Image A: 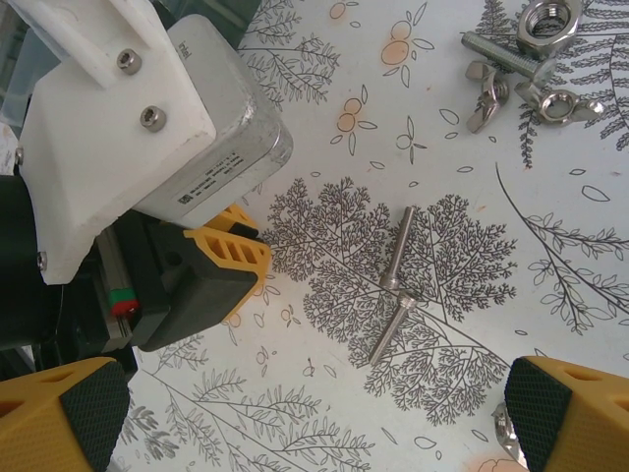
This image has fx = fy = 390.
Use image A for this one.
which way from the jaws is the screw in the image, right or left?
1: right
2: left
1: right
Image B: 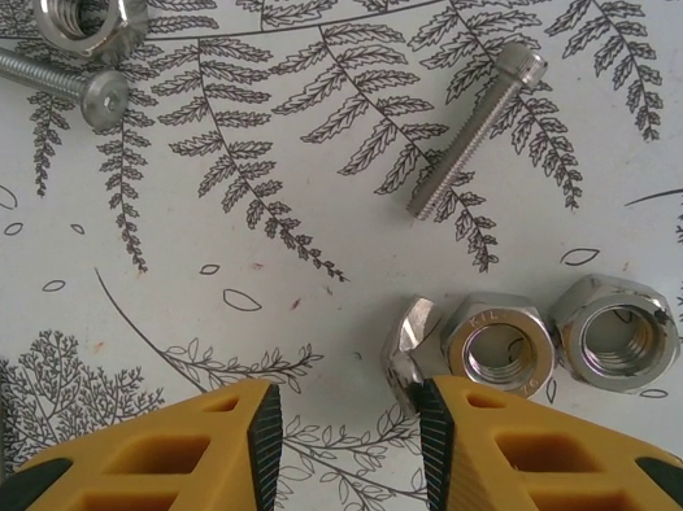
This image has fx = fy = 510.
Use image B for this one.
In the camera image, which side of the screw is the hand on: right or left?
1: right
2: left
2: left
